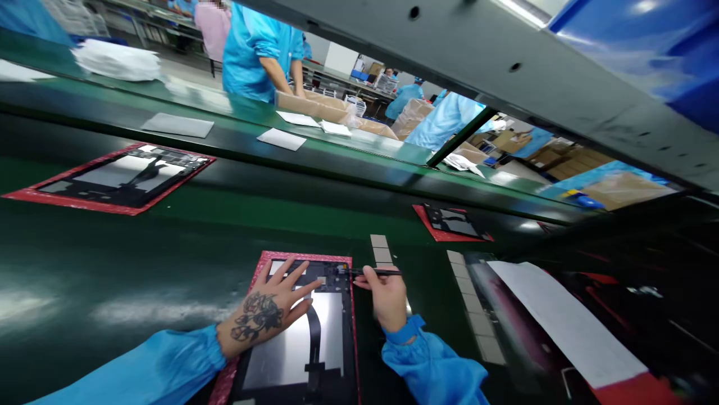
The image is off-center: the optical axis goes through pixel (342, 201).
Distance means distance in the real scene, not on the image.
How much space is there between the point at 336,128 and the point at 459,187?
102.3 cm

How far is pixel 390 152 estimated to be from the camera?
57.95 inches

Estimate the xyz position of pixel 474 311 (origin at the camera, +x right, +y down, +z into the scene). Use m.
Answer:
(0.313, 0.348, 0.415)

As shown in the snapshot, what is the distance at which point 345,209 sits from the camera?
53.4 cm

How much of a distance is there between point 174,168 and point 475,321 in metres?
0.91

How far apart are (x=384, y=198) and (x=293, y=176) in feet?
1.10

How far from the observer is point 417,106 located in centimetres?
306.0

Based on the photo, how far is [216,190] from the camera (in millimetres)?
454

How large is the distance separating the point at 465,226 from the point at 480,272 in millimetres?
242

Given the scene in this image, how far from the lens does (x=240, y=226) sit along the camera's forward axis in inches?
16.50

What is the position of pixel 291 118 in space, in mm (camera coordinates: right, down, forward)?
(-286, -613, 978)

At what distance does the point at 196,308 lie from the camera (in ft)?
0.89

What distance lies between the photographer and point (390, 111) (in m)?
4.19

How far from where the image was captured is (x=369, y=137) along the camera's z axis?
1.21 m

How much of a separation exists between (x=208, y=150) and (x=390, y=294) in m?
0.72

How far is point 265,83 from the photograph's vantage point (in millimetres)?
1170

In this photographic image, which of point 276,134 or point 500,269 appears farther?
point 276,134

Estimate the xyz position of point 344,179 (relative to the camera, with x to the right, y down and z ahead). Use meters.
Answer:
(0.008, -0.104, 0.647)

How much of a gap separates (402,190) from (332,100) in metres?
1.26
